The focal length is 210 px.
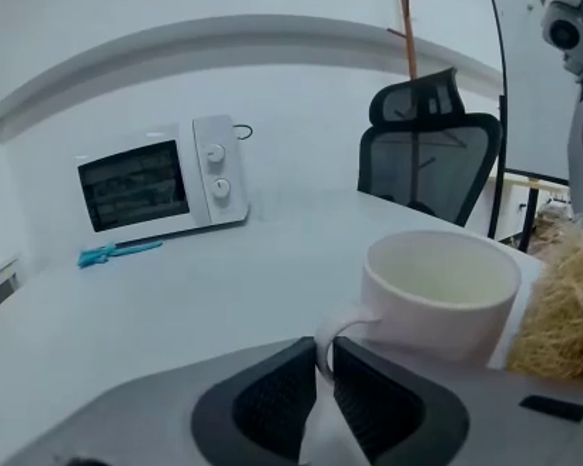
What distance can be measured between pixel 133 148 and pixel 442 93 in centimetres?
77.0

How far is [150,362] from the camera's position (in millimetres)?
166

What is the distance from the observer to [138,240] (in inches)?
19.42

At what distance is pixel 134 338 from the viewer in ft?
0.65

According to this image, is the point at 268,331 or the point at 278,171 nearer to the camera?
the point at 268,331

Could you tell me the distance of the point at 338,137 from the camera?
91.6 centimetres

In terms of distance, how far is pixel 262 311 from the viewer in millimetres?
222

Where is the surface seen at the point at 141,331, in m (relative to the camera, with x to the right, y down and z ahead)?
(-0.168, 0.107, 0.207)

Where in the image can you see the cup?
(441, 294)

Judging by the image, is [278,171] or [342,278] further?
[278,171]

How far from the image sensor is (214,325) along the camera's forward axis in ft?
0.69

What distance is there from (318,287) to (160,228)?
1.375 ft

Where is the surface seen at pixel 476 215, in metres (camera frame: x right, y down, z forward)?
(1.299, -0.124, 1.183)

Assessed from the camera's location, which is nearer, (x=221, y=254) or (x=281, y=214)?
(x=221, y=254)

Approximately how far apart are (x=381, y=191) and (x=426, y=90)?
0.36 meters

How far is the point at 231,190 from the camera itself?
481 mm

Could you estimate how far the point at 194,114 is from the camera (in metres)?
0.80

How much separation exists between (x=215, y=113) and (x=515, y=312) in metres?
1.04
